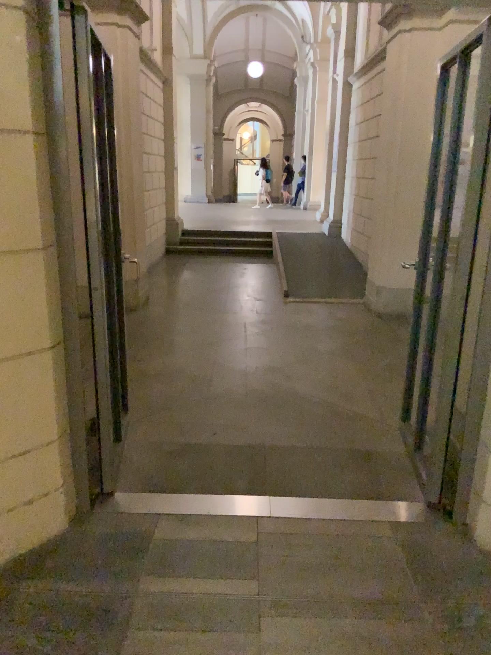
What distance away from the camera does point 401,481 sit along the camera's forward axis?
2764mm

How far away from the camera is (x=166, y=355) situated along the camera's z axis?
4.52 meters

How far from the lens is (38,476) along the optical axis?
222 cm

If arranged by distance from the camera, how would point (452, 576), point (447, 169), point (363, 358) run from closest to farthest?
point (452, 576), point (447, 169), point (363, 358)

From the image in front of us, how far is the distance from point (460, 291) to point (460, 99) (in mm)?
917

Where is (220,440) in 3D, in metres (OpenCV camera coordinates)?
(-0.14, 0.70, 3.17)

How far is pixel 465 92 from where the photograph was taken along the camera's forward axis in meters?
2.46

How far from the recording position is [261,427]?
3.34 meters

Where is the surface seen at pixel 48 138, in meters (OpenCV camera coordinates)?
(-0.75, -0.70, 2.08)

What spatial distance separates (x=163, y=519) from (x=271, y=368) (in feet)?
6.57

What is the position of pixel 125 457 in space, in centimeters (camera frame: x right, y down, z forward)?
(-64, 74, 293)

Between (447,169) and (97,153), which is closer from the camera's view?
(97,153)

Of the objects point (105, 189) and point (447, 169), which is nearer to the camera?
point (105, 189)

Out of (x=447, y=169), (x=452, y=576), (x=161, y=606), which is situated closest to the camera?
(x=161, y=606)

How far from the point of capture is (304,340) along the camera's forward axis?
4953mm

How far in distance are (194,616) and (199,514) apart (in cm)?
58

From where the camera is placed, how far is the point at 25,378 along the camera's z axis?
2.11 metres

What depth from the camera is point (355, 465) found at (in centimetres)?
291

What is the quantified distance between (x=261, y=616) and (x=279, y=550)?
14.1 inches

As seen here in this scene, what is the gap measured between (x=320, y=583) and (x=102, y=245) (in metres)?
1.62

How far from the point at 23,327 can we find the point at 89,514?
0.95 meters

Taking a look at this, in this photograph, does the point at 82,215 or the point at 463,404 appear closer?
the point at 82,215

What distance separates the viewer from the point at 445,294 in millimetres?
2395
